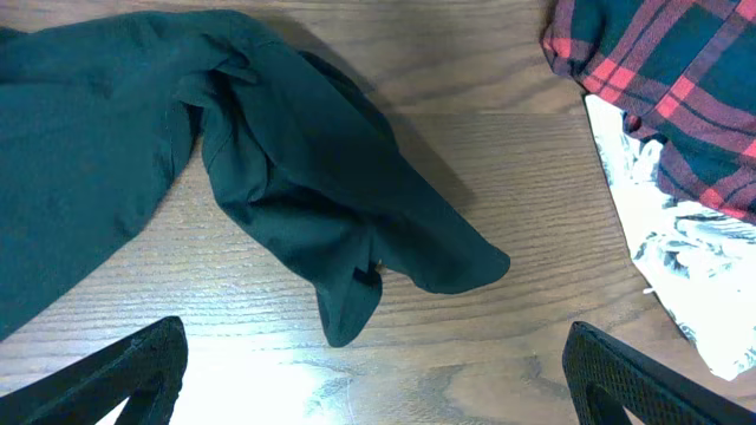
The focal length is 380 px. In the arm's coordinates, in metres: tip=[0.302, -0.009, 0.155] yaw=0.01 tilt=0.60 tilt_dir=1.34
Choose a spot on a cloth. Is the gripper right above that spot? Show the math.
Cloth: at (124, 83)
Where the gripper would land: (336, 301)
Gap right in the image ≈ -0.139 m
Gap up in the image ≈ 0.137 m
Image right, in the arm's axes = (cos(yaw), sin(yaw)) = (cos(0.01), sin(0.01)) = (1.000, 0.010)
Image up, in the arm's axes = (-sin(yaw), cos(yaw)) = (-0.010, 1.000)
Move = gap right · image right + gap up · image up = -0.139 · (1.000, 0.010) + 0.137 · (-0.010, 1.000) = (-0.140, 0.136) m
New position = tip + move = (0.302, -0.009) + (-0.140, 0.136) = (0.162, 0.127) m
Distance to move = √((-0.140)² + 0.136²) = 0.195 m
Lined up (within 0.02 m)? 0.195 ≥ 0.02, so no
